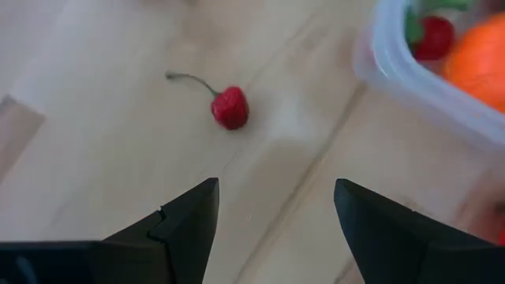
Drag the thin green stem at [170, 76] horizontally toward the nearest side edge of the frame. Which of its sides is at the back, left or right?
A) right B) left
A
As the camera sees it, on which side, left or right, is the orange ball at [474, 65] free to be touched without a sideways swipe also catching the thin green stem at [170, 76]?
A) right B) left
A
